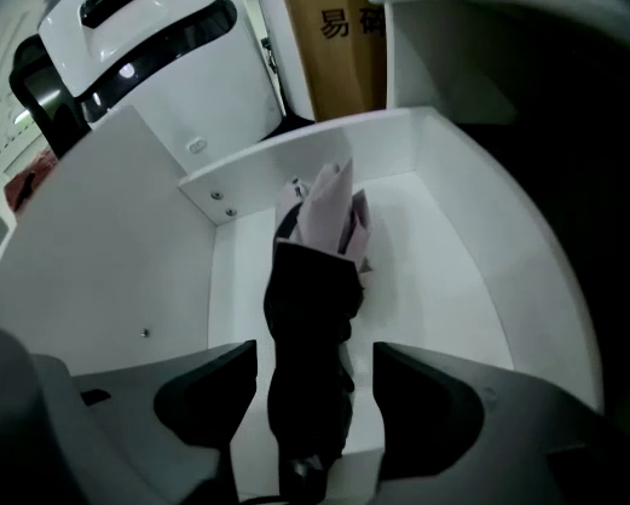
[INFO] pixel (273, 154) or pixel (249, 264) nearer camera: pixel (273, 154)
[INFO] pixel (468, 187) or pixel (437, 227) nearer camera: pixel (468, 187)
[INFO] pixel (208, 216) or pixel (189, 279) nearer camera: pixel (189, 279)
